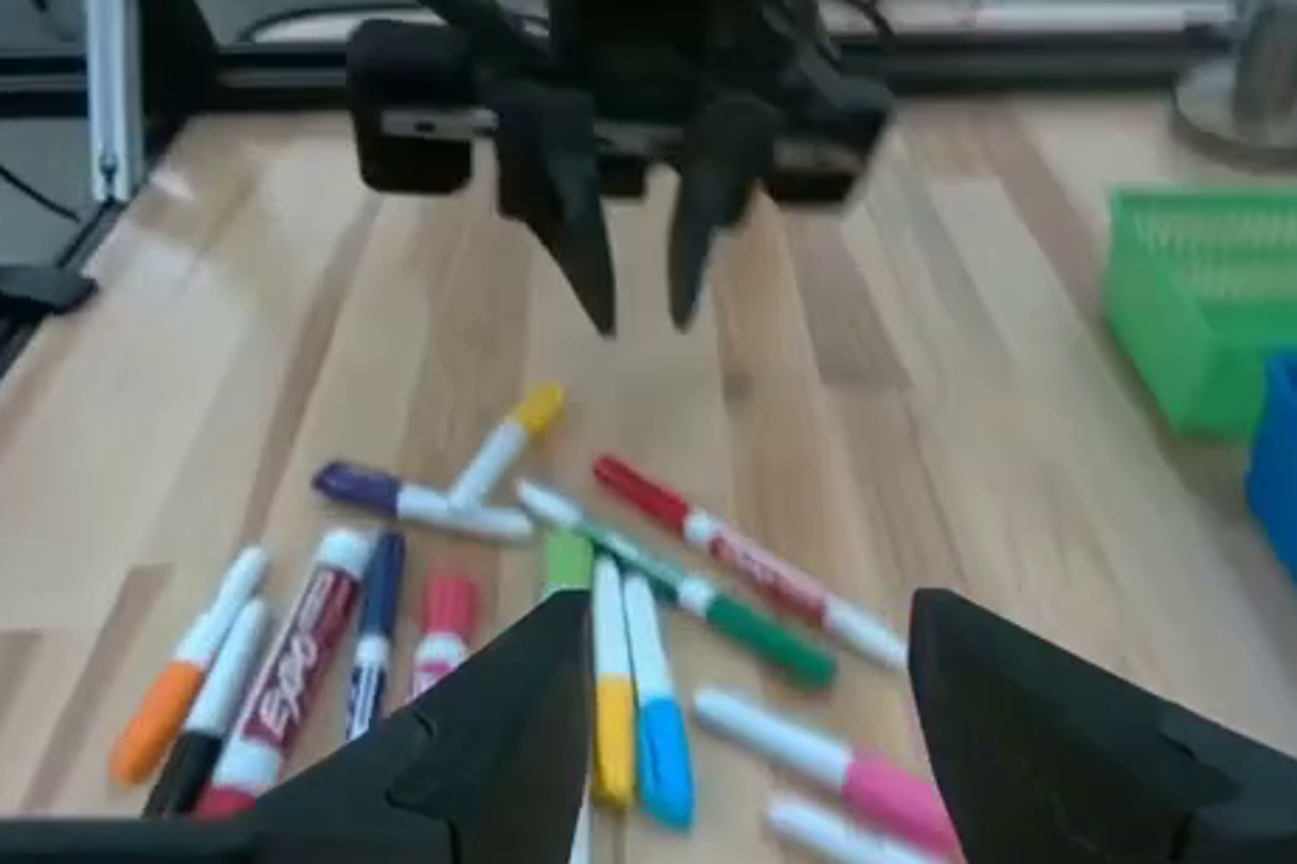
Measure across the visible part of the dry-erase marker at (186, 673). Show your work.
Actual span ≈ 8.5 cm
Edge pixels: (119, 781), (263, 552)
Apparent span = √((263 − 119)² + (781 − 552)²) = 271 px
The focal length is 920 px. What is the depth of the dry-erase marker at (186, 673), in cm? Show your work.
Distance from the camera = focal length × actual span ÷ apparent span = 920 × 8.5 ÷ 271 = 28.9 cm
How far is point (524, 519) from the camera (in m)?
0.334
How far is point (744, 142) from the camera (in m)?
0.302
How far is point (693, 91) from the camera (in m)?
0.311
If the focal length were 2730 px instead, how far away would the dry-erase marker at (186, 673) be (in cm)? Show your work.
Distance from the camera = focal length × actual span ÷ apparent span = 2730 × 8.5 ÷ 271 = 85.6 cm
